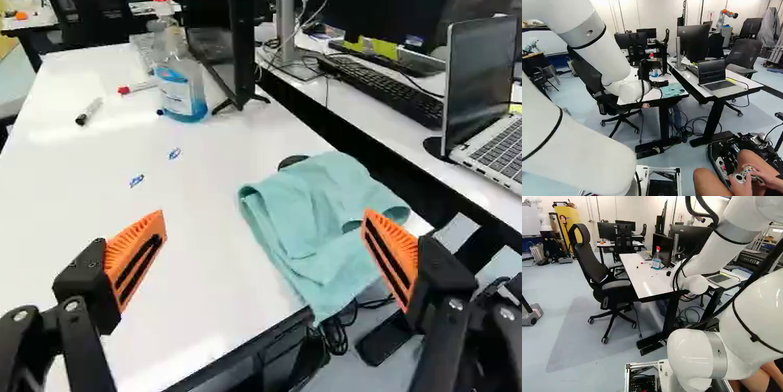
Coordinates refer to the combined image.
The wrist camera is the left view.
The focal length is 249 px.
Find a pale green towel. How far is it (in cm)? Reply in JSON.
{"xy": [320, 219], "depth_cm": 33.2}
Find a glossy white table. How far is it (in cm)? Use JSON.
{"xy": [199, 277], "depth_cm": 29.0}
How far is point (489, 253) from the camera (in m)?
0.537
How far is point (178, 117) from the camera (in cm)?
56.5
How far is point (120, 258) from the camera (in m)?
0.127
